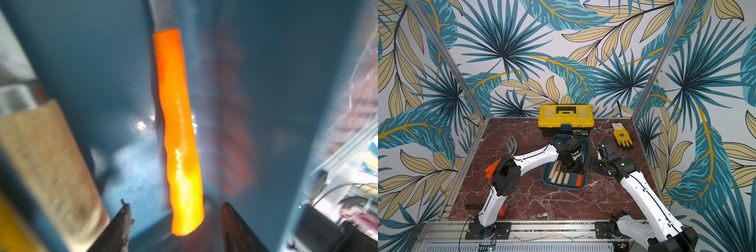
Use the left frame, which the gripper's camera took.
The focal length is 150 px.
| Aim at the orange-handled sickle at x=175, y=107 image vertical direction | up |
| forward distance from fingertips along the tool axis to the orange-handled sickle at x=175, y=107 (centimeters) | 2.1 |
